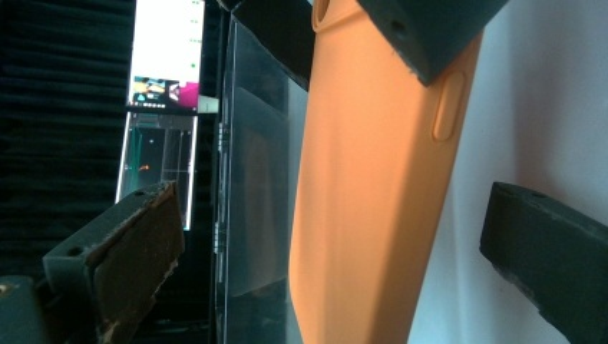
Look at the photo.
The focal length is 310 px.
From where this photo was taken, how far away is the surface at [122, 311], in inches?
2.8 in
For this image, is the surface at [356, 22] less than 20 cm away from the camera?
yes
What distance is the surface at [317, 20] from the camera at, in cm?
9.7 cm
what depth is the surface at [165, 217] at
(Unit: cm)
9.1 cm
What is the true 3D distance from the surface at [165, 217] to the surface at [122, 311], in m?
0.028 m
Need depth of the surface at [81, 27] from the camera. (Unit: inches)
67.6 in
